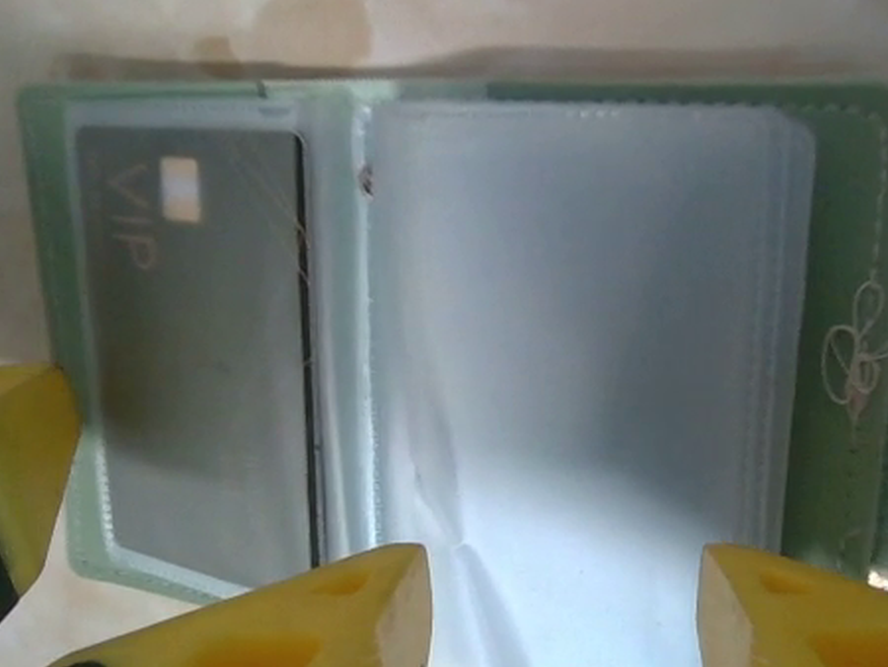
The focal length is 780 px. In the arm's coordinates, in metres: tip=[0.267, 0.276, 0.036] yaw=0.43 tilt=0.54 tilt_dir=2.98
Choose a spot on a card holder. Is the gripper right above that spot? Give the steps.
Card holder: at (857, 300)
Going straight down, the gripper lands at: (628, 513)
Gap right in the image ≈ 0.029 m
Gap up in the image ≈ 0.032 m
Image right, in the arm's axes = (cos(yaw), sin(yaw)) = (cos(0.43), sin(0.43)) = (0.909, 0.417)
Image up, in the arm's axes = (-sin(yaw), cos(yaw)) = (-0.417, 0.909)
Move = gap right * image right + gap up * image up = 0.029 * (0.909, 0.417) + 0.032 * (-0.417, 0.909) = (0.013, 0.041) m
Target = tip + move = (0.267, 0.276) + (0.013, 0.041) = (0.280, 0.317) m
Length of the move = sqrt(0.013^2 + 0.041^2) = 0.043 m
Lined up (within 0.02 m)? 0.043 >= 0.02, so no
